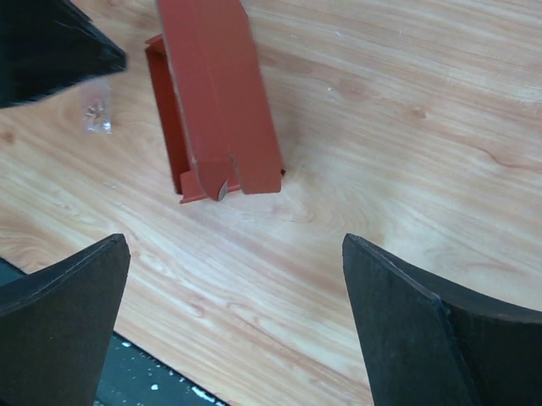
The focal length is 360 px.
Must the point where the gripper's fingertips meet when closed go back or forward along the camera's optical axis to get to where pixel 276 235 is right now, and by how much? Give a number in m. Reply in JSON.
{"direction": "forward", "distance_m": 0.132}

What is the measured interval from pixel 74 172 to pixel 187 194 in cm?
13.3

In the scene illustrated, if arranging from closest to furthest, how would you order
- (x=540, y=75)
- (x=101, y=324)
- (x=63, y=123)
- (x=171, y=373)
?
(x=101, y=324) → (x=540, y=75) → (x=171, y=373) → (x=63, y=123)

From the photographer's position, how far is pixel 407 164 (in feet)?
0.852

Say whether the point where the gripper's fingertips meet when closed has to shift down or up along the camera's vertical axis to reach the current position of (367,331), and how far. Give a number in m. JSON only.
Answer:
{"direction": "down", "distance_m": 0.026}

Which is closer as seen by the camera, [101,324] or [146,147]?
[101,324]

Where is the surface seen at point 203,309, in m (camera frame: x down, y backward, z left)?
(0.087, -0.294, 0.056)

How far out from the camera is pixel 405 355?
9.7 centimetres

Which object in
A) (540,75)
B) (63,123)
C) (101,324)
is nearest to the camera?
(101,324)

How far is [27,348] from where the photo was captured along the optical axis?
0.243 ft

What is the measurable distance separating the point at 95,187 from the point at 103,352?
0.234 m

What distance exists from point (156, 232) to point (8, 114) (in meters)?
0.206

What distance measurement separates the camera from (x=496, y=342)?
0.211 feet

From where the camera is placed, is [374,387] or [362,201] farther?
[362,201]

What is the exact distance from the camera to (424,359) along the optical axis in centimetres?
8.8

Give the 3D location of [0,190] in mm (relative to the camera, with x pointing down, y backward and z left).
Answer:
(-13, -342, 276)

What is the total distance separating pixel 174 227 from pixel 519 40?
274mm

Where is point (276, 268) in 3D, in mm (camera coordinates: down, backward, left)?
(50, -281, -4)

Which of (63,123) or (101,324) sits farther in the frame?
(63,123)

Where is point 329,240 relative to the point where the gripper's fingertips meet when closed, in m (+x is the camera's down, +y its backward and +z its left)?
(0.010, -0.124, -0.063)

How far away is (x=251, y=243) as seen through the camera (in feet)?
0.934

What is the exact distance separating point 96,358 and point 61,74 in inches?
6.39

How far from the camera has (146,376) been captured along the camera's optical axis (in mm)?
305

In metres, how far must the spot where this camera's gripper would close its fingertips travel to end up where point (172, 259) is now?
0.167

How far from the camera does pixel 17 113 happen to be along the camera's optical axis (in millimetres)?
337

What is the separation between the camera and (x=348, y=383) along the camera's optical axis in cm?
26.9

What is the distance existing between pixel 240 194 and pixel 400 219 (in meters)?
0.117
